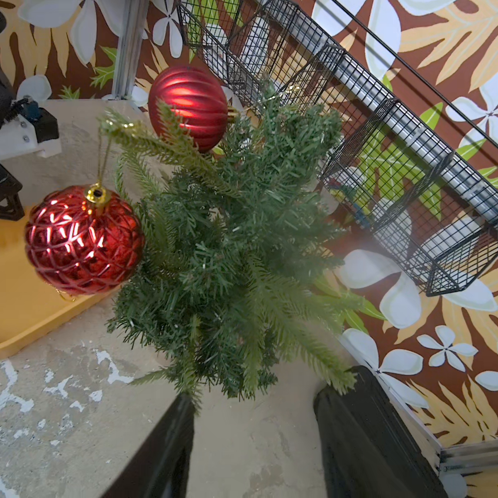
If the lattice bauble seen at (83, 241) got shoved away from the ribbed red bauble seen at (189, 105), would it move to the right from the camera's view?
no
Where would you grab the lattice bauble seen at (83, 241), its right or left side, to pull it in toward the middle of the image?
right
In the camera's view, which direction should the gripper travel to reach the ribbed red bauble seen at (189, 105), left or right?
left
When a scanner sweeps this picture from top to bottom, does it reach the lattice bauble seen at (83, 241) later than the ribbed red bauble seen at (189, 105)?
yes
